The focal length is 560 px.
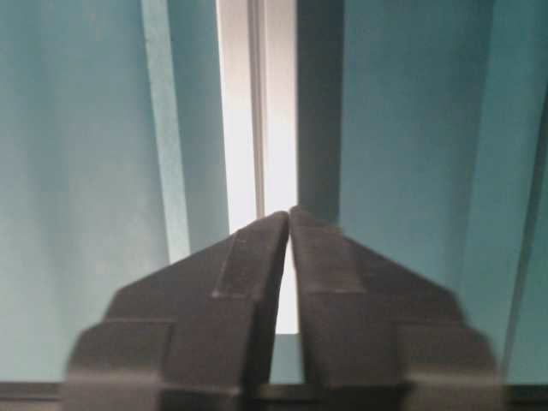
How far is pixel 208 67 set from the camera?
0.26 metres

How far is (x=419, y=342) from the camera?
7.6 centimetres

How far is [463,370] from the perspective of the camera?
0.230 ft

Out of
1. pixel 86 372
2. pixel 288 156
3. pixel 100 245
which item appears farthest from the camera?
pixel 100 245

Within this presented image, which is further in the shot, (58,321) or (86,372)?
(58,321)

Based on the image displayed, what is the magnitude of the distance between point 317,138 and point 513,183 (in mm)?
103

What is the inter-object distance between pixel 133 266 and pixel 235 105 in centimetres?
12.9

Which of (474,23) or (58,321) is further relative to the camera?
(58,321)

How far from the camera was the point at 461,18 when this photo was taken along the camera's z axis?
252 millimetres

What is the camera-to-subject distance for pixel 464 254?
11.77 inches

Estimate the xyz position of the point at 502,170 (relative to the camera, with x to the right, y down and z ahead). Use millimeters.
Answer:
(117, -21, 280)

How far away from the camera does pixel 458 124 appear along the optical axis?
0.891 ft

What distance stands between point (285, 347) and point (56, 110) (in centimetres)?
17.9

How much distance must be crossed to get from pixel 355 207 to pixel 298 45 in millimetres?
87

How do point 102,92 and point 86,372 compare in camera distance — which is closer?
point 86,372

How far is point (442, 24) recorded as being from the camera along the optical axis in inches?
9.97

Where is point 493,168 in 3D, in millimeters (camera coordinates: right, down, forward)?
(112, -23, 280)

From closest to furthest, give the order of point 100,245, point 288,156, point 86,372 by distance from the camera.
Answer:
point 86,372, point 288,156, point 100,245

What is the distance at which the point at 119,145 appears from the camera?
281 mm

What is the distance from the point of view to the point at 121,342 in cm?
7.6

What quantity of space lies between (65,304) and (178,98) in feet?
0.46

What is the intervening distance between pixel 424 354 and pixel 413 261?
236 millimetres

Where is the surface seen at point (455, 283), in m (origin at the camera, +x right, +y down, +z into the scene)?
(0.102, 0.039, 0.306)
